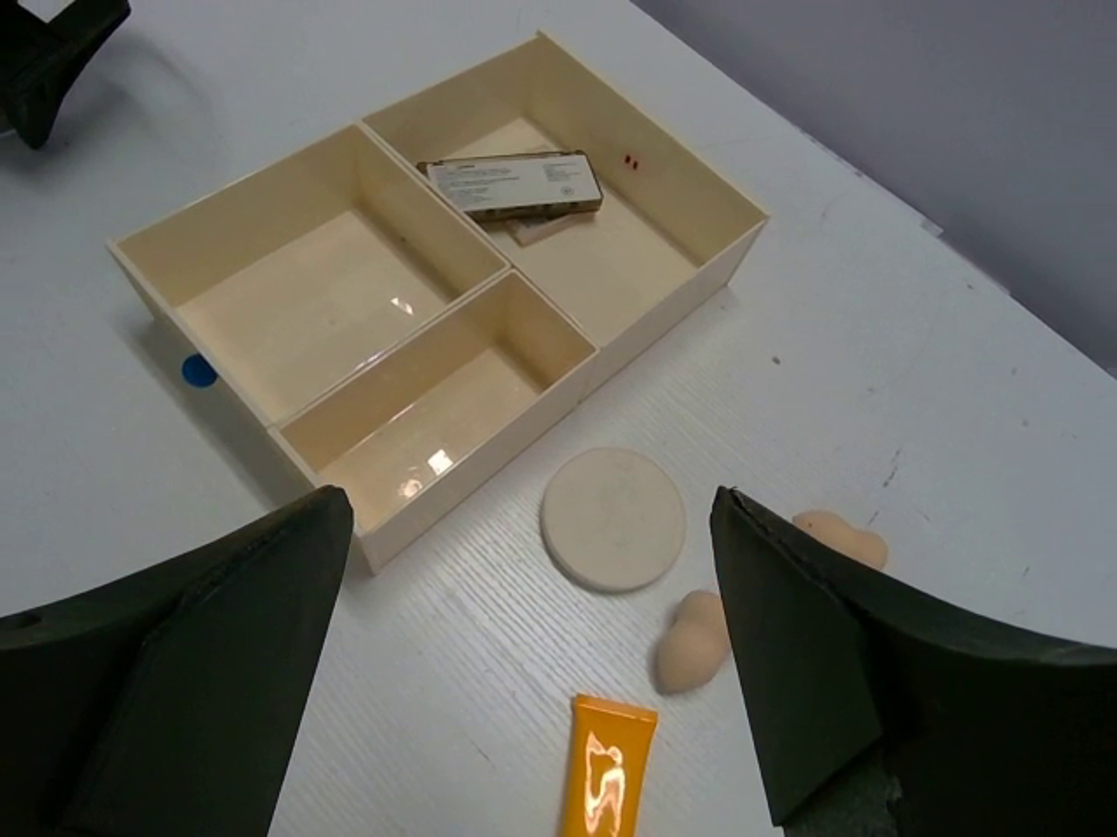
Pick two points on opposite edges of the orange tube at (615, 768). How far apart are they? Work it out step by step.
Physical span: about 3.8 cm
Edge pixels: (571, 765), (644, 771)
Span in pixels = sqrt((644 - 571)^2 + (771 - 765)^2) = 73 px
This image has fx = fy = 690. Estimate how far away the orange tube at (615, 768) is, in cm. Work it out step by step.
Distance = focal length * physical span / span in pixels = 690 * 3.8 / 73 = 35.9 cm
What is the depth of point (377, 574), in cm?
38.4
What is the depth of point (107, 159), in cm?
47.9
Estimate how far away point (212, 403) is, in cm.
41.2
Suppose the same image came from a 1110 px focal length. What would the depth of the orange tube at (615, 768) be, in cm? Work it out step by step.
Distance = focal length * physical span / span in pixels = 1110 * 3.8 / 73 = 57.8 cm
